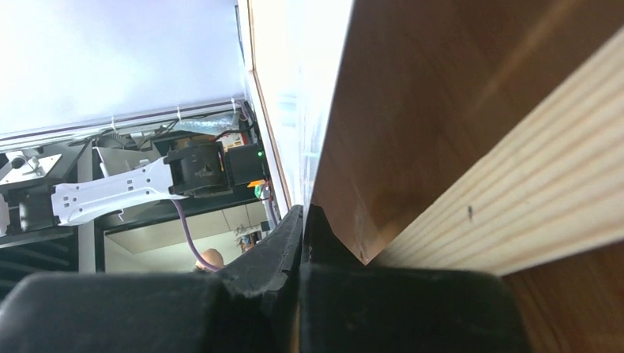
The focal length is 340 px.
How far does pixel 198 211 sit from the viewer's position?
4.060m

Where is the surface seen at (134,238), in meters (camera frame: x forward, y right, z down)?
(4.038, -2.106, 0.732)

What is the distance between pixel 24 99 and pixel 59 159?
232 millimetres

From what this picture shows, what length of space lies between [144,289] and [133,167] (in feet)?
3.293

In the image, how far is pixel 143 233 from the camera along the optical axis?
4064mm

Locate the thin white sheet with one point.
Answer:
(309, 80)

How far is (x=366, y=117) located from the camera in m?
0.140

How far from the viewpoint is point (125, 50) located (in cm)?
67.2

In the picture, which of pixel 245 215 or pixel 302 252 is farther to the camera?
pixel 245 215

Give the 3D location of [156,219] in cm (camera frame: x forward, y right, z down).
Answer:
(410.5, -188.2, 52.4)

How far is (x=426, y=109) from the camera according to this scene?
97mm

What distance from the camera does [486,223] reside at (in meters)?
0.049

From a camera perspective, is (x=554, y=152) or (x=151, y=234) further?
(x=151, y=234)

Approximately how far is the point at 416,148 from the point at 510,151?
0.066 meters

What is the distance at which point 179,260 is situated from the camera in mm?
4181

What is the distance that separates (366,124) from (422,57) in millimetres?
50

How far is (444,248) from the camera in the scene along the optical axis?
0.062 metres

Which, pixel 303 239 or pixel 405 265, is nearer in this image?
pixel 405 265
